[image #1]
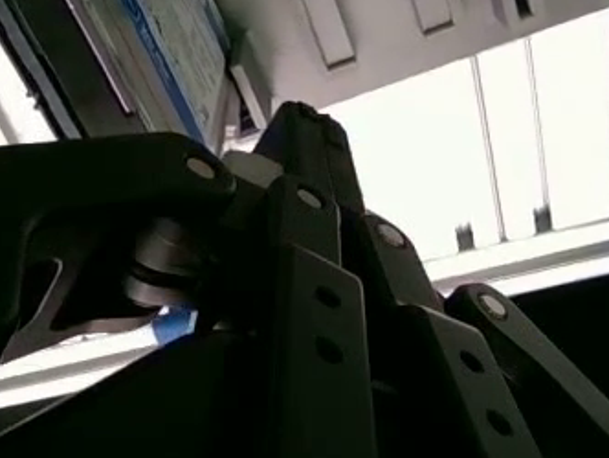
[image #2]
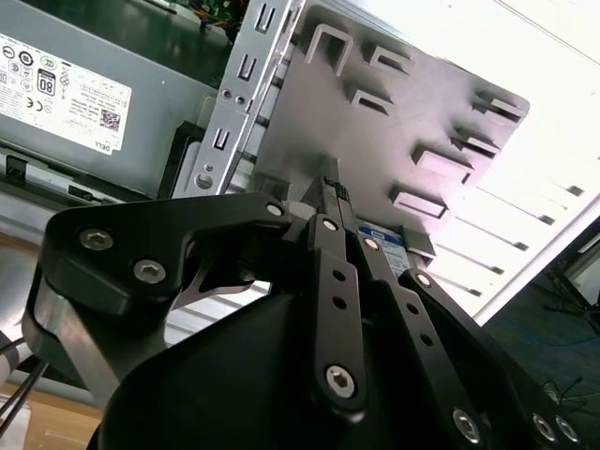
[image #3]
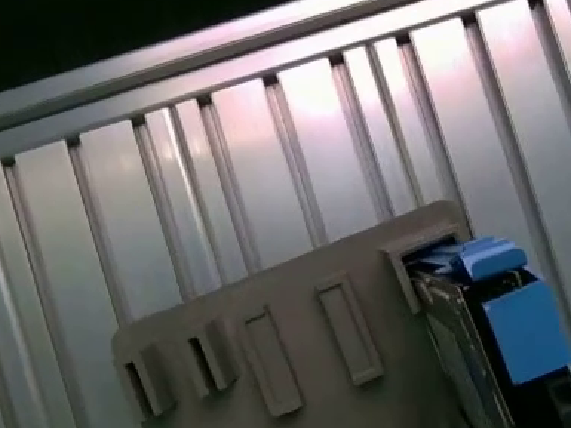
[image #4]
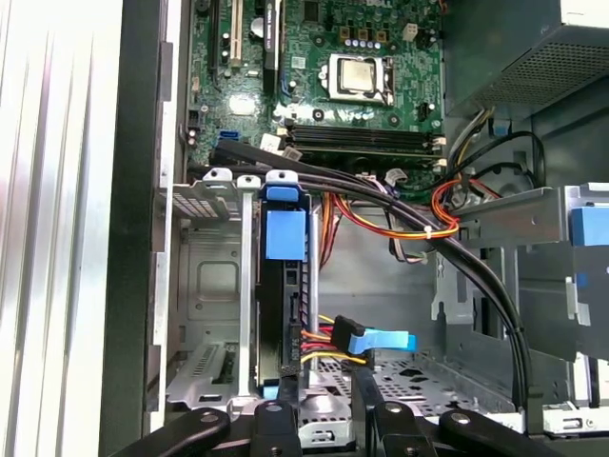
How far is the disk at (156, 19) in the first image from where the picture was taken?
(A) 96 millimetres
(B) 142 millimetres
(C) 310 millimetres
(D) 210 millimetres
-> D
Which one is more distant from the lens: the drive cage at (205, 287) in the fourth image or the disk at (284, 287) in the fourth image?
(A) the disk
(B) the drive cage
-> B
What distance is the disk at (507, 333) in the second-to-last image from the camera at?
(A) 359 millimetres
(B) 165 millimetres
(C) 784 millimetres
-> B
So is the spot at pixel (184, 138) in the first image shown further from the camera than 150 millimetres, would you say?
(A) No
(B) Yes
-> A
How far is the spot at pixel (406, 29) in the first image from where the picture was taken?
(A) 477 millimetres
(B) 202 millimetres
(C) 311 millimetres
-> C
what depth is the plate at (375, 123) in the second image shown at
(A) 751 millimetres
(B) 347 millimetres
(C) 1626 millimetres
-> B
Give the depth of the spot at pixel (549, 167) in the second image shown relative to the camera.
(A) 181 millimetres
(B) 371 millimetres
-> B
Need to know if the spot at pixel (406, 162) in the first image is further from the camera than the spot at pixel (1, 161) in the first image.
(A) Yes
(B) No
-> A
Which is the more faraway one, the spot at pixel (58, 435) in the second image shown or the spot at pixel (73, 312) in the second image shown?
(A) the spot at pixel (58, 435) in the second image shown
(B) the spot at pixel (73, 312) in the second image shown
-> A
